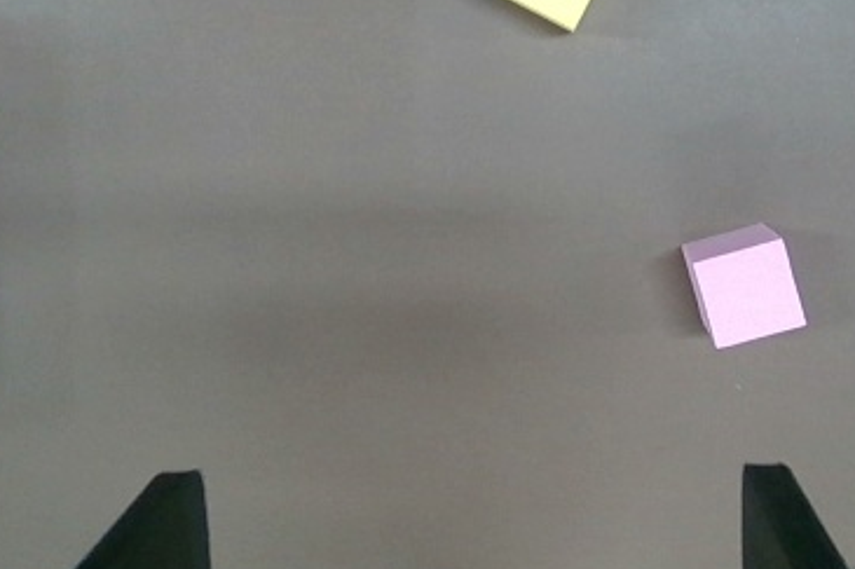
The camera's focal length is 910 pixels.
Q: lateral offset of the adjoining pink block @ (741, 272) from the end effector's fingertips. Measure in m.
The lateral move that lines the hand up with the adjoining pink block @ (741, 272) is 0.147 metres to the right.
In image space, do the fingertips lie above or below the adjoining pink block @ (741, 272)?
In the picture, the fingertips are below the adjoining pink block @ (741, 272).
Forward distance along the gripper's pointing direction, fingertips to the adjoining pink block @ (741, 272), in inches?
Measured along the approach axis, the fingertips are short of the adjoining pink block @ (741, 272) by 16.3 inches.
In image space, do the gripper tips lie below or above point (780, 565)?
The gripper tips appear above point (780, 565) in the shot.
